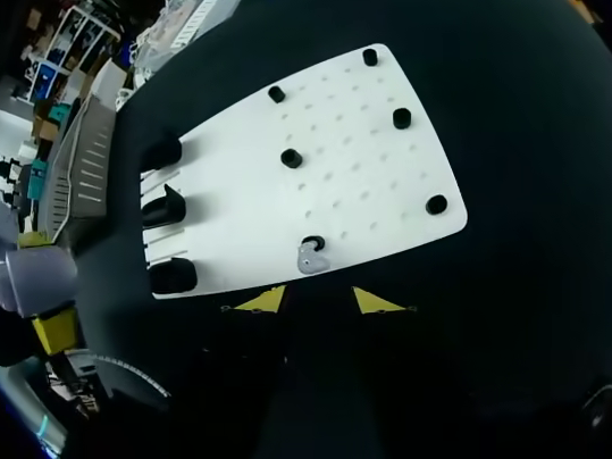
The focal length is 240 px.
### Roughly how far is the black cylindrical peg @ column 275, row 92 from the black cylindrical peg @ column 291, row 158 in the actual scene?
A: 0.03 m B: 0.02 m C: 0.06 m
C

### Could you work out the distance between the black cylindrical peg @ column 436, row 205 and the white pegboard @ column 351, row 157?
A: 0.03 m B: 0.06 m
B

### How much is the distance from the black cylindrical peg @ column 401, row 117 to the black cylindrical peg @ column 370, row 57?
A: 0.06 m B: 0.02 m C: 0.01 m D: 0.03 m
A

